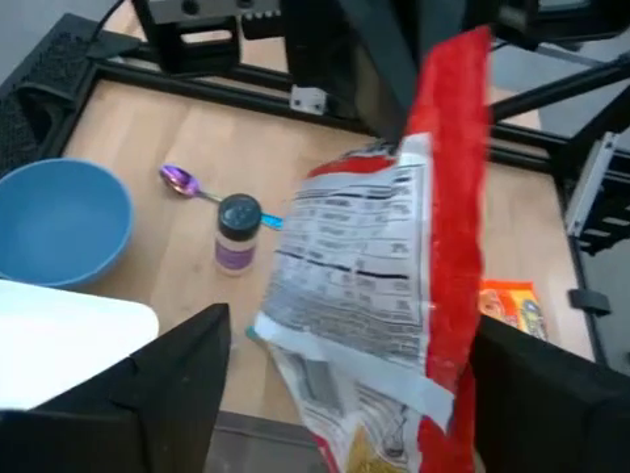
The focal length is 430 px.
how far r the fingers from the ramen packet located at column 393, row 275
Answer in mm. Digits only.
25

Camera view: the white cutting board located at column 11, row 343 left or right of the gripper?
left

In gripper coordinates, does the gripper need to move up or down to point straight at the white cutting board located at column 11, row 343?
down

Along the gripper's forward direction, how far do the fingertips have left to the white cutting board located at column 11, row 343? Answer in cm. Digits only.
26.9

